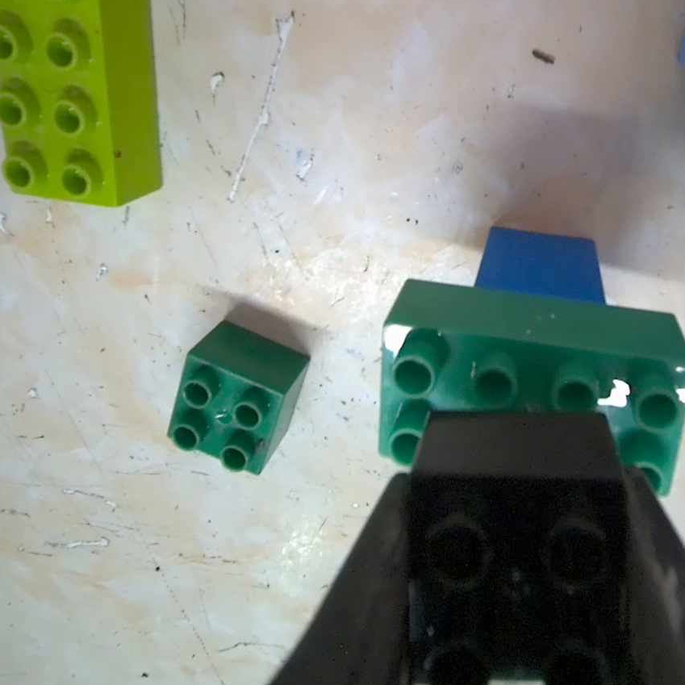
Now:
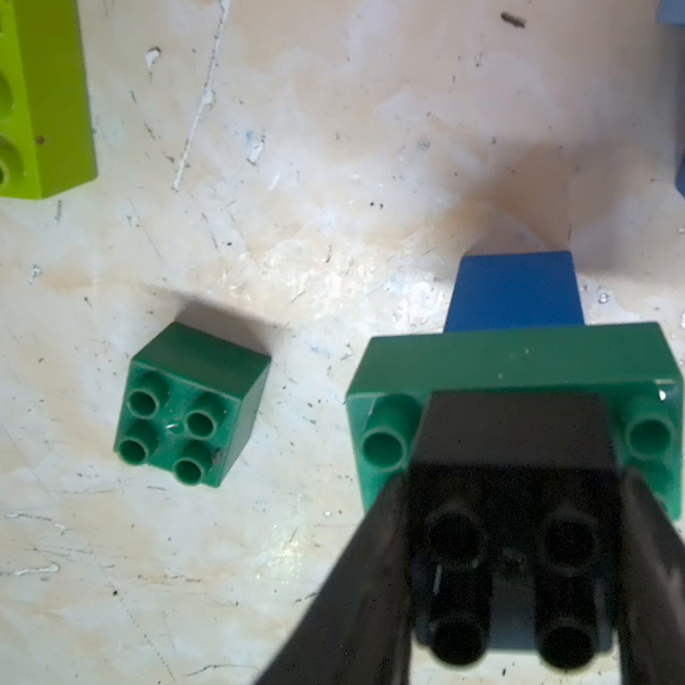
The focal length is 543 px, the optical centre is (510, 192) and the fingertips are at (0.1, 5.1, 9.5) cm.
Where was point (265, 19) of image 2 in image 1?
[318, 50]
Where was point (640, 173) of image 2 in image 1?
[658, 200]
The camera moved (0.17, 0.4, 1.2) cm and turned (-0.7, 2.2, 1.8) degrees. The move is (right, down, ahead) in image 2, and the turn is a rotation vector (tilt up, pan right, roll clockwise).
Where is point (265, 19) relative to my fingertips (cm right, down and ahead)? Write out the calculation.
Same point in image 1: (318, 50)
Lens distortion: small
Corrected for the turn = (318, 50) rotated by (0.7, -2.2, -1.8) degrees = (289, 47)
Disparity in y = 47 - 19 = 28 px
Pixels from centre = 47 - 192 = -145 px
Depth = (focal length * move down - pixels from centre * move ahead) / disparity = (543 * 0.4 - (-145) * 1.2) / 28 = (217.2 - (-174)) / 28 = 391.2 / 28 = 14.0 cm
Right of the camera ~ -6.3 cm
Down from the camera ~ -4.1 cm
Offset = (right, down, depth) - fingertips = (-6.3, -4.1, 14.0) - (0.1, 5.1, 9.5) = (-6.4, -9.2, 4.5) cm
Is that point where the fingertips would close? no
